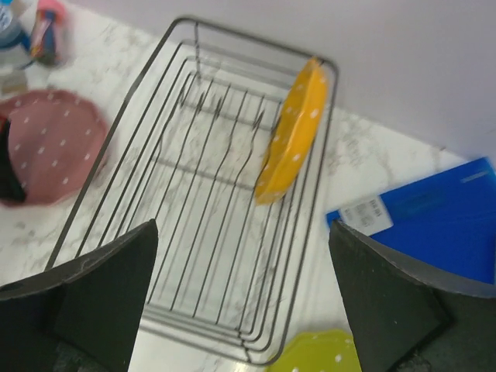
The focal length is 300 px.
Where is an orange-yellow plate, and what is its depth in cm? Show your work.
Position in the image: (288, 147)
Endpoints: (268, 203), (319, 66)
Span in the image = sqrt((319 - 268)^2 + (203 - 66)^2) = 146 px
Real span ≈ 16.7 cm
Depth = focal length * real span / span in the image = 300 * 16.7 / 146 = 34.3 cm
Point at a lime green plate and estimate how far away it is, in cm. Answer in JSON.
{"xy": [319, 352], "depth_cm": 39.4}
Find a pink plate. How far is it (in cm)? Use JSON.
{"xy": [57, 135], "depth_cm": 46.2}
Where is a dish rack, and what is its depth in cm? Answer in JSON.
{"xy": [190, 133], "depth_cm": 49.7}
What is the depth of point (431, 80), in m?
0.436
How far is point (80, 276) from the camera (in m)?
0.083
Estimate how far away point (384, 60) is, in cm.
43.5
